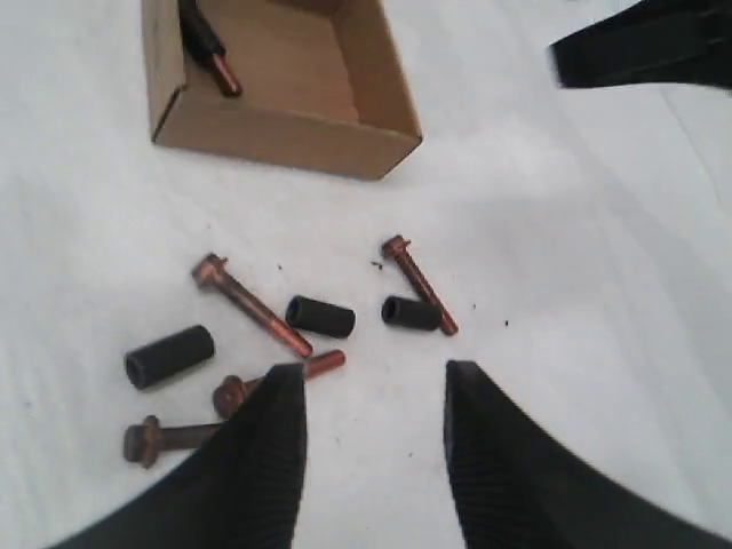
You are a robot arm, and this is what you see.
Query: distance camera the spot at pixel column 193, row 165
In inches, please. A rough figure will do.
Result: around 12in
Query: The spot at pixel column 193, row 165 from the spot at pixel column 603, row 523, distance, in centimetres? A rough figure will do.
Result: around 28cm
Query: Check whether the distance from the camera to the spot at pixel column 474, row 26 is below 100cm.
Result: yep
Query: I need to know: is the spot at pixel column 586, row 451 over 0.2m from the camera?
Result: yep
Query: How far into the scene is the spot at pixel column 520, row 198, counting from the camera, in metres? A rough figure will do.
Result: around 0.47m
